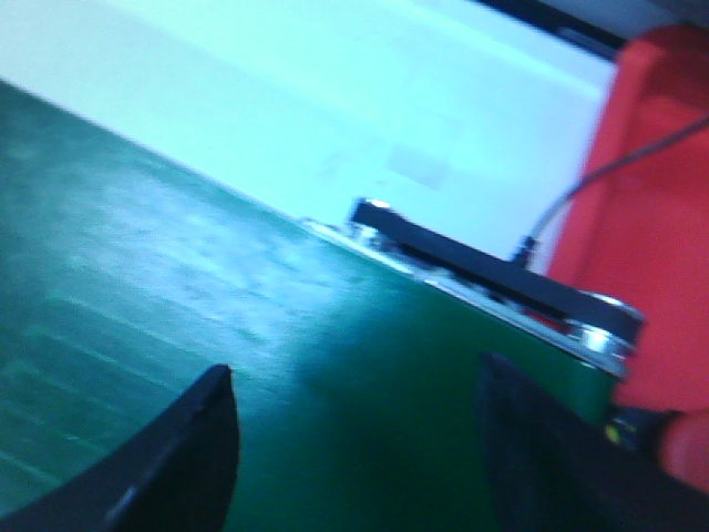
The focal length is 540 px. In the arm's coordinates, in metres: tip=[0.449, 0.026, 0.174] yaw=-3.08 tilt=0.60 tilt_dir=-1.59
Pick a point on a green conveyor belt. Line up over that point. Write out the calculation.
Green conveyor belt: at (144, 276)
Spot straight below the gripper: (351, 395)
Offset right in the picture: about -0.075 m
Offset up in the picture: about 0.044 m
Picture right, in the arm's axes = (cos(yaw), sin(yaw)) = (cos(-3.08), sin(-3.08)) = (-0.998, -0.062)
Picture up, in the arm's axes = (-sin(yaw), cos(yaw)) = (0.062, -0.998)
Move = offset right * picture right + offset up * picture up = -0.075 * (-0.998, -0.062) + 0.044 * (0.062, -0.998) = (0.078, -0.039) m
Target = tip + move = (0.449, 0.026) + (0.078, -0.039) = (0.527, -0.013) m
Distance to move = sqrt(0.078^2 + (-0.039)^2) = 0.087 m
Lined up before the move (within 0.02 m)? 0.087 >= 0.02, so no
